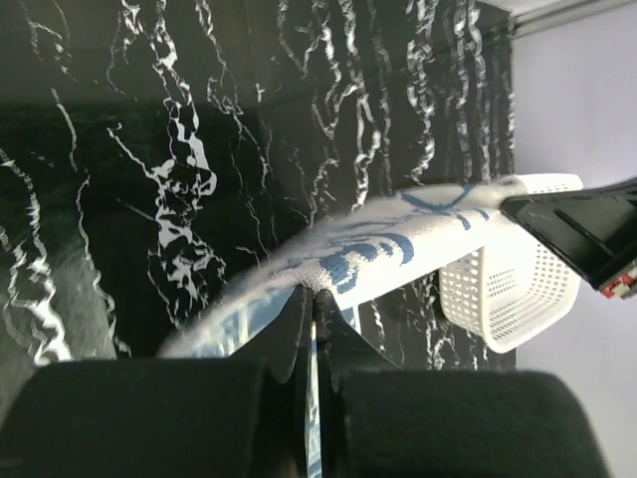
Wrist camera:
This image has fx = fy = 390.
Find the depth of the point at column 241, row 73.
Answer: 34.0 cm
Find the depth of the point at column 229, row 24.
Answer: 32.8 cm
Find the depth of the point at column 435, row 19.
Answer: 50.5 cm
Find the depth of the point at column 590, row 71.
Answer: 63.3 cm
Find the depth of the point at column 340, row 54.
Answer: 41.0 cm
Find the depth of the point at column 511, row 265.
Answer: 65.6 cm
